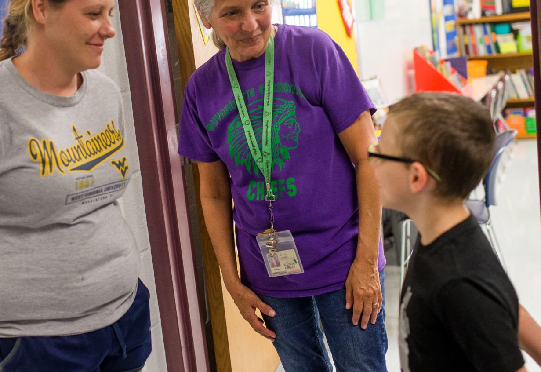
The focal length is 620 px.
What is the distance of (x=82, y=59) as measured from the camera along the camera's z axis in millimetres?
1264

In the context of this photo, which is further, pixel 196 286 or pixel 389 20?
pixel 389 20

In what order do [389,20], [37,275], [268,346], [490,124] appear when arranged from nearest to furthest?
[490,124]
[37,275]
[268,346]
[389,20]

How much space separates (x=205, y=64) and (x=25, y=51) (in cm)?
45

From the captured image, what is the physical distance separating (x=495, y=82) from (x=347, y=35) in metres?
2.91

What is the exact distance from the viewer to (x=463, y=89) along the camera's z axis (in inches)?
199

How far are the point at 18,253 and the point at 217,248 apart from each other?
573 millimetres

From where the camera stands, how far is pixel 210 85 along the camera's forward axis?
152 cm

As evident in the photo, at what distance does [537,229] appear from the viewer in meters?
4.51

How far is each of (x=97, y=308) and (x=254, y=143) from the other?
511 mm

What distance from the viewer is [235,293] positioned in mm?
1616

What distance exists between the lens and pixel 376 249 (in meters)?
1.47

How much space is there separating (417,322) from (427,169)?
10.2 inches

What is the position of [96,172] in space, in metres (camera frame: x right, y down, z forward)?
(-0.37, -0.03, 1.30)

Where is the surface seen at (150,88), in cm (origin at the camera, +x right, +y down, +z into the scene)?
(-34, -27, 171)

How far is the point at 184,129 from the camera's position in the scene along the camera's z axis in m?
1.59

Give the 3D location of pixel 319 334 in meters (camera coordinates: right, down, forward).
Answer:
(0.13, 0.39, 1.63)

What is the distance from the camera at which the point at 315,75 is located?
1428 millimetres

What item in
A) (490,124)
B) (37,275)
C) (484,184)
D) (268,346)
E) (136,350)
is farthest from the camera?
(484,184)

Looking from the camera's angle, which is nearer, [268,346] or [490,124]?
[490,124]

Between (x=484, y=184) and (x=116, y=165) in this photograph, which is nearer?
(x=116, y=165)

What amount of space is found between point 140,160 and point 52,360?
668 mm

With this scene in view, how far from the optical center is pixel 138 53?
1.68 meters
